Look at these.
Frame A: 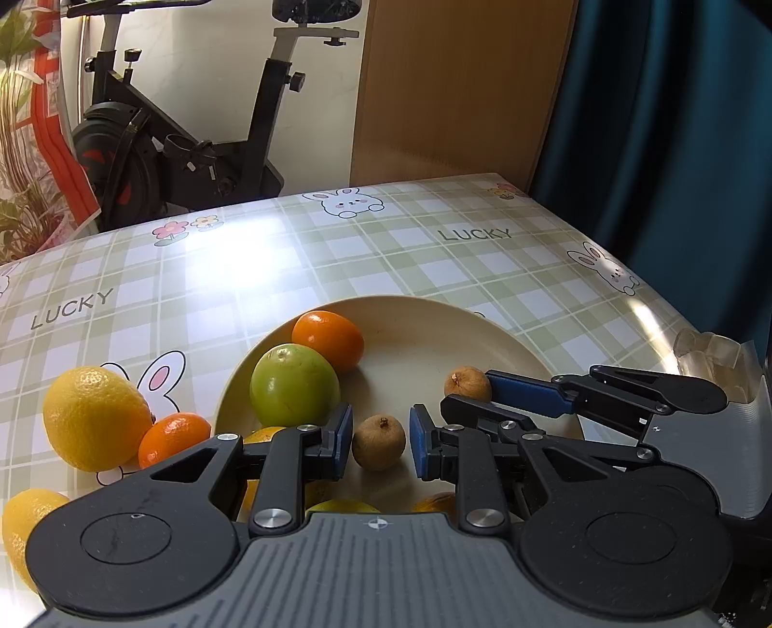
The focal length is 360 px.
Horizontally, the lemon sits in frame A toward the left.
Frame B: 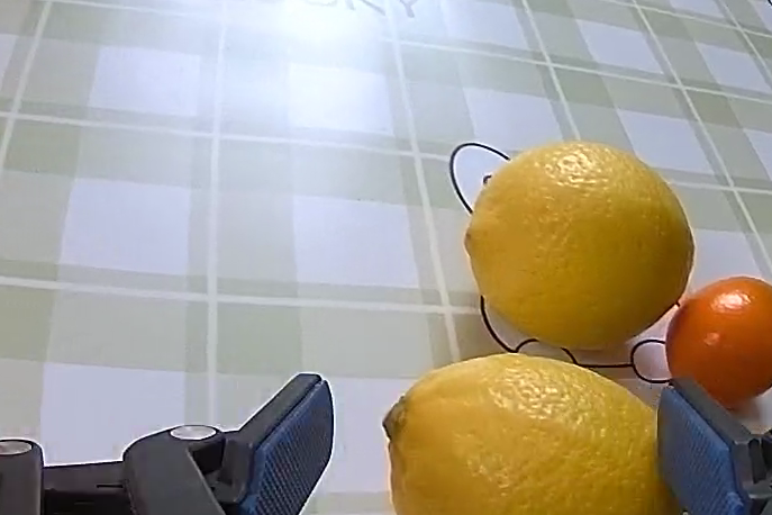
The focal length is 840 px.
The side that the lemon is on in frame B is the right.
